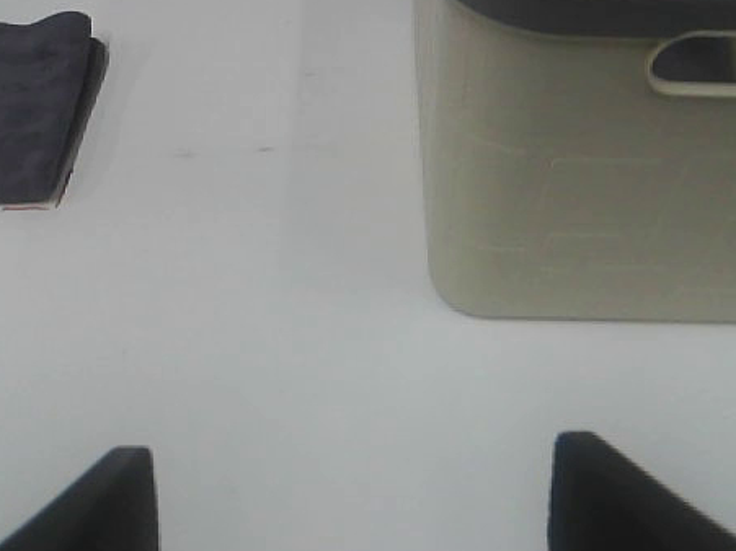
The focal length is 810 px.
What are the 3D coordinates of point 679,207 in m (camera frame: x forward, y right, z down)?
(0.372, 0.139, -0.030)

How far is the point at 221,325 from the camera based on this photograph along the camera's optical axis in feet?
1.49

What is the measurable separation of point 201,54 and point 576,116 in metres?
0.36

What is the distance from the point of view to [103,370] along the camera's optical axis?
432mm

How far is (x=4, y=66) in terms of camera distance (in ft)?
1.87

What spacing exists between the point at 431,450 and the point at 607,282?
0.408ft

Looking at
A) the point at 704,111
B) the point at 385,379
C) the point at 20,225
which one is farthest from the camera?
the point at 20,225

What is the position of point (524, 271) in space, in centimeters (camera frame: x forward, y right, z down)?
(41.7, 7.9, -0.2)

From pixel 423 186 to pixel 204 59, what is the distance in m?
0.20

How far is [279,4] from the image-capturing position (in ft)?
2.14

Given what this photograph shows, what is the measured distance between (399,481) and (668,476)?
13.0 centimetres

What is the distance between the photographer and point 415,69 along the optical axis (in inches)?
23.69

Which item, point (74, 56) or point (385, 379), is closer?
point (385, 379)

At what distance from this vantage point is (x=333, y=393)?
1.399 feet

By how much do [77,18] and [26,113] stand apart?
0.315 feet

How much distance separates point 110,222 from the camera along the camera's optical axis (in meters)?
0.50

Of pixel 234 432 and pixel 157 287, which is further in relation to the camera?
pixel 157 287

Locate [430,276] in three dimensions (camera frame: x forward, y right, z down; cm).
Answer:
(47.8, 3.6, 0.1)

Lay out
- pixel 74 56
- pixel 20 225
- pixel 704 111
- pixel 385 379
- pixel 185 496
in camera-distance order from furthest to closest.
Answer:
pixel 74 56 → pixel 20 225 → pixel 385 379 → pixel 185 496 → pixel 704 111

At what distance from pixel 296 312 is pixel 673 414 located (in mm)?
206

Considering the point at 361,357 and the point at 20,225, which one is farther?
the point at 20,225

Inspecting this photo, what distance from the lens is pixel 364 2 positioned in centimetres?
65.6

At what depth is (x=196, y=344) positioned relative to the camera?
0.44 meters
